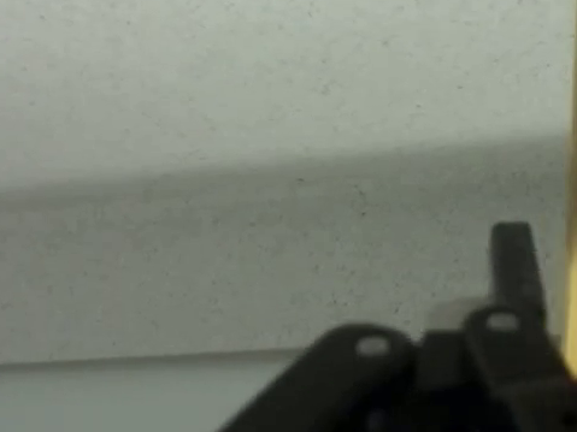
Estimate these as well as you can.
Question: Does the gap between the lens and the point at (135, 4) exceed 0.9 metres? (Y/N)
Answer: N

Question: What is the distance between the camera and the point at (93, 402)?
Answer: The camera is 0.573 metres from the point at (93, 402).

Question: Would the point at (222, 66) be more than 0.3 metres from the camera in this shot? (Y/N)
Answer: Y

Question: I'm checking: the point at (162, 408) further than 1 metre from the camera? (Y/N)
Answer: N

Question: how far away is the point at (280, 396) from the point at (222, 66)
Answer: Somewhere around 0.340 metres.

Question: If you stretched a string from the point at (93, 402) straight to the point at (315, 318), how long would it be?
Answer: Looks like 0.149 metres.

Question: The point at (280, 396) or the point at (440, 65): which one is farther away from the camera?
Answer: The point at (440, 65) is more distant.

